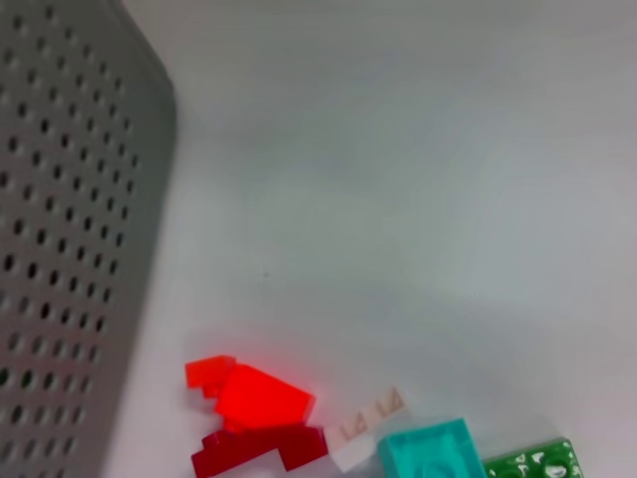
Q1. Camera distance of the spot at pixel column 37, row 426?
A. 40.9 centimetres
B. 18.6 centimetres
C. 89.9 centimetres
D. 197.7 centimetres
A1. B

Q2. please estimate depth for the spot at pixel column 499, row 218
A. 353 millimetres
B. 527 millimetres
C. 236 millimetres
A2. C

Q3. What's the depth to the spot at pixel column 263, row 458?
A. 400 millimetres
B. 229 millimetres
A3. B

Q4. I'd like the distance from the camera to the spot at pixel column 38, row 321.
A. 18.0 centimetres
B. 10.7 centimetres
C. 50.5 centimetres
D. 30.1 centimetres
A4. A

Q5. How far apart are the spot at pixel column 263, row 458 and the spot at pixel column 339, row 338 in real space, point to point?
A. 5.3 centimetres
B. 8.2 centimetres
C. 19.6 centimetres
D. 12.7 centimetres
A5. A

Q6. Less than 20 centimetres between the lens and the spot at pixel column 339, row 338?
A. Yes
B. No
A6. B

